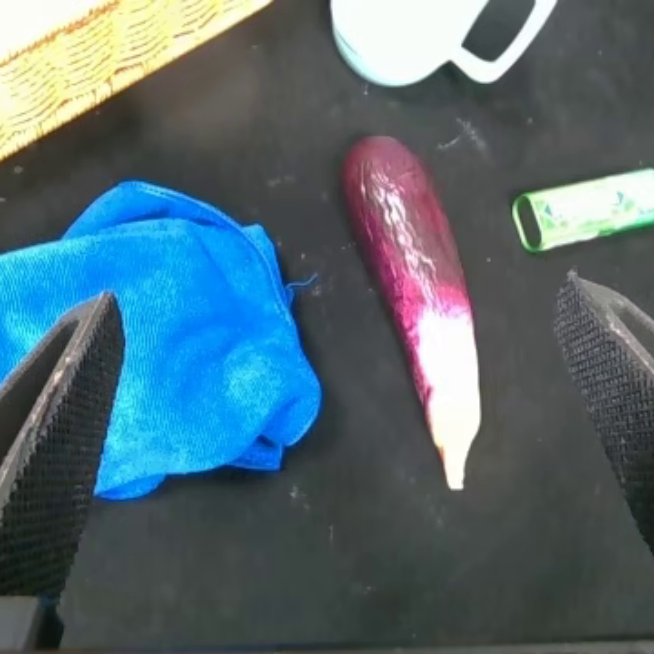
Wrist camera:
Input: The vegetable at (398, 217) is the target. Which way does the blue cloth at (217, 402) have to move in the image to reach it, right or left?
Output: right
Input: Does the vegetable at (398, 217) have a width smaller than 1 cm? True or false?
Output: False
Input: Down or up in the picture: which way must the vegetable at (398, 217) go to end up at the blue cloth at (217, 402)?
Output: down
